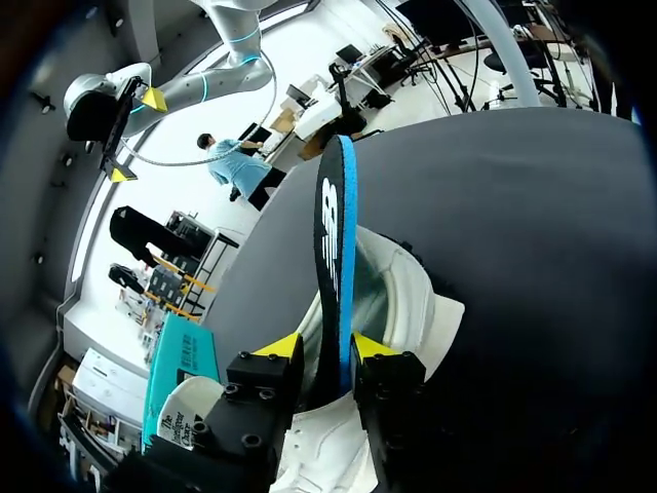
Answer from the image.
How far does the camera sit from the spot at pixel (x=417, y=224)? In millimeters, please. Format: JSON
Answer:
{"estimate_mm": 236}
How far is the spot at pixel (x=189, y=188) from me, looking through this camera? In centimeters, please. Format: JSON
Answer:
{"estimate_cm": 243.3}
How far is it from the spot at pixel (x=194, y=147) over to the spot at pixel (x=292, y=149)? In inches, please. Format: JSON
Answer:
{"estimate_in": 55.4}
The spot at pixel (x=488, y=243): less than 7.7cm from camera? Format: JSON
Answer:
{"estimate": false}
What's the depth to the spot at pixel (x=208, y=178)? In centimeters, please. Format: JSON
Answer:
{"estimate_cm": 253.9}
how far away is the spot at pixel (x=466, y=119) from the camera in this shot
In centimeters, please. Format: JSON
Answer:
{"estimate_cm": 24.8}
